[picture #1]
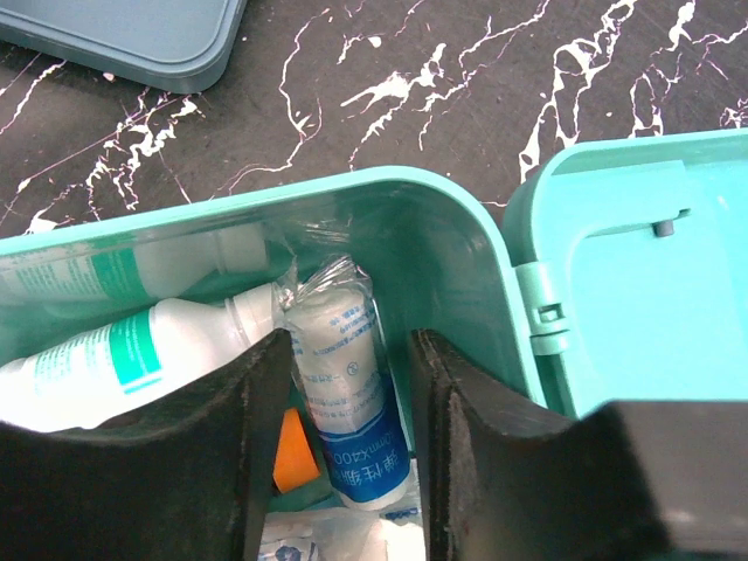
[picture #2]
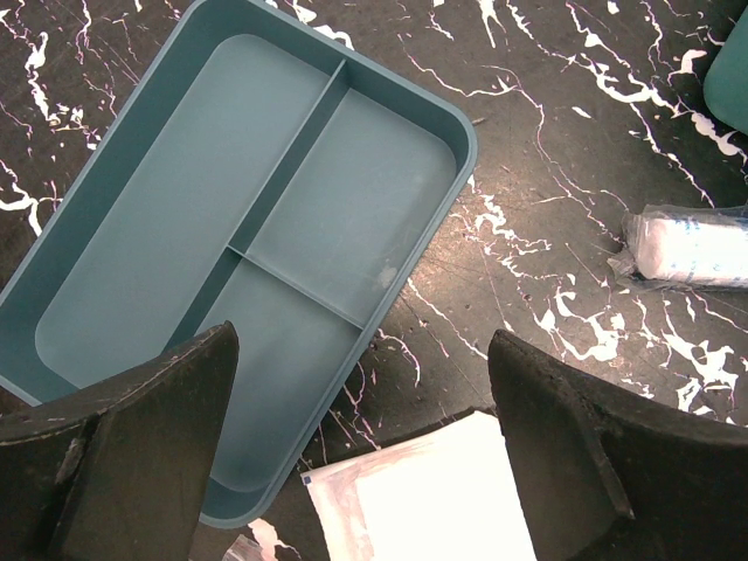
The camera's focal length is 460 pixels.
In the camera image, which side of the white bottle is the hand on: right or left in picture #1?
Right

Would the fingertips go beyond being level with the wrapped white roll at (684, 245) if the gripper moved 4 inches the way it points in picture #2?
Yes

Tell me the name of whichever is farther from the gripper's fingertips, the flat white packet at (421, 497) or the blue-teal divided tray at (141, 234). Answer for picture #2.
The blue-teal divided tray

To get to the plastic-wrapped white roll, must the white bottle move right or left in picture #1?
Right

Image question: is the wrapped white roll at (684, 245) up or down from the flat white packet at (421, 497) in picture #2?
Up

